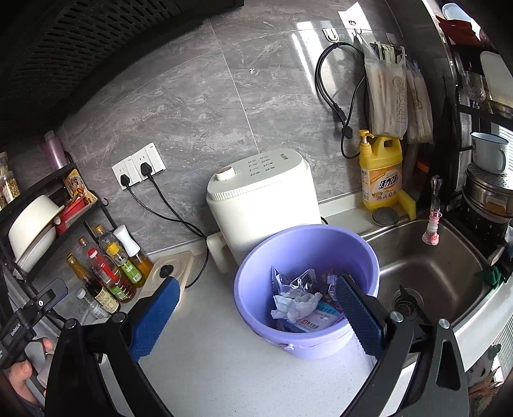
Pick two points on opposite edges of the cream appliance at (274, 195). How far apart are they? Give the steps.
Real size ≈ 18.4 cm
Edges: (217, 222), (312, 179)
Size in the image = √((312 - 217)² + (222 - 179)²) = 104 px
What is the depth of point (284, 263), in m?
0.340
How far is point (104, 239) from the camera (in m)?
0.527
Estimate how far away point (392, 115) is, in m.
0.367
